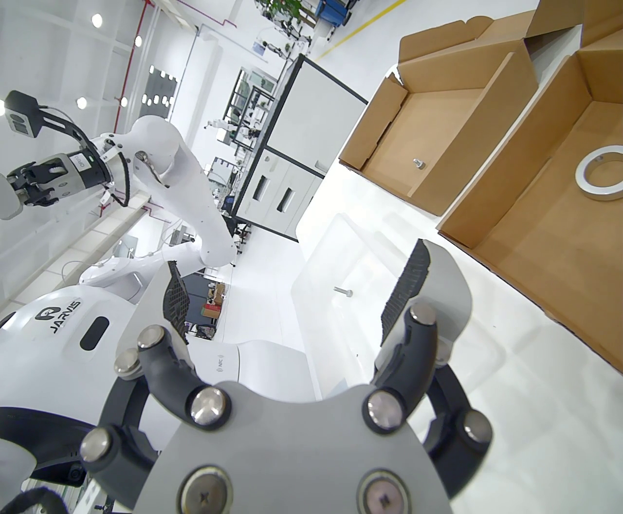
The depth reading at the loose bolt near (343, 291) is 0.46 m.
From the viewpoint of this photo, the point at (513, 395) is 0.20 m away.
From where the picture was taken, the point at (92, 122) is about 4.36 m away.
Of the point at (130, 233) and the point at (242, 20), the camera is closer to the point at (242, 20).
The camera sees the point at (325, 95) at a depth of 0.95 m.
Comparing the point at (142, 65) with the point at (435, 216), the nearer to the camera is the point at (435, 216).
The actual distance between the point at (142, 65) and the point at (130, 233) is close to 3.69 m.
